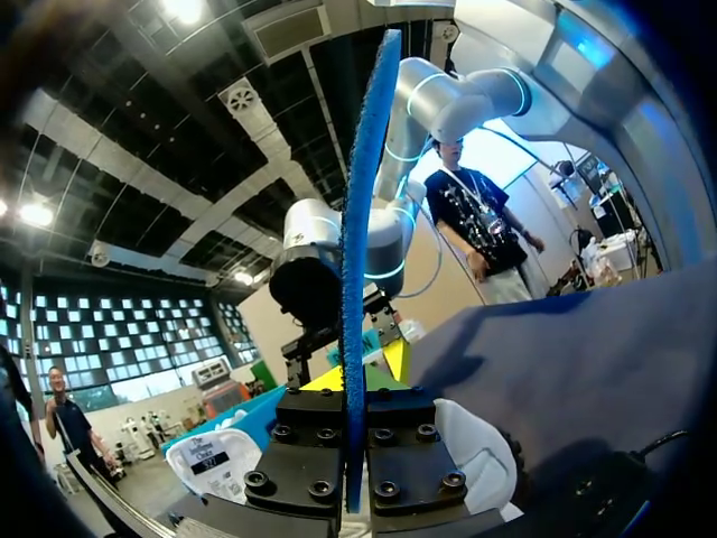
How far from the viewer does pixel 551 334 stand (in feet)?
0.889

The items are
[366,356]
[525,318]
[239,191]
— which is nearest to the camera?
[525,318]

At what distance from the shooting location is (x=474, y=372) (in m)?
0.359

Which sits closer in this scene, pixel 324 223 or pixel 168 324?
pixel 324 223

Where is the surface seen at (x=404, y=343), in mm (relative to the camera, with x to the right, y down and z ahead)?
(41, 59, 194)

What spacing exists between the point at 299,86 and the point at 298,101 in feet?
1.328

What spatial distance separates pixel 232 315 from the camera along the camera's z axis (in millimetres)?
7924

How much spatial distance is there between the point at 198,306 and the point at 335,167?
709.9 centimetres

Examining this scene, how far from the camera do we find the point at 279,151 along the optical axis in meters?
5.237

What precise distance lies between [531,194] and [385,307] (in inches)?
109.79

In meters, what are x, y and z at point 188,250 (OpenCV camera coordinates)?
(-5.328, -0.768, 6.148)

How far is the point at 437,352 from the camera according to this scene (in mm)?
614

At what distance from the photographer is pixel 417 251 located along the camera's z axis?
210.6 cm

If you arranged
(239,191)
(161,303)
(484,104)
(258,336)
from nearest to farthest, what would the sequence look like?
(484,104)
(258,336)
(239,191)
(161,303)

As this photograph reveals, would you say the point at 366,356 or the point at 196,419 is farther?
the point at 196,419

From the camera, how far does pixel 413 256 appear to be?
2.110 m

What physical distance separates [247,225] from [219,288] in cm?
313.3

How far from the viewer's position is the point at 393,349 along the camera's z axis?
0.629ft

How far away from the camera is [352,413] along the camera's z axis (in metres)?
0.074

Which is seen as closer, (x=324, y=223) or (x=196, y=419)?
(x=324, y=223)

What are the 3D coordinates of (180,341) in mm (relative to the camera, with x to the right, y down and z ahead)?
(-5934, 2253, 6177)

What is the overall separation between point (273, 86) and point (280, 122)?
1.042 m

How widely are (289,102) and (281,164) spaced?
1758 mm
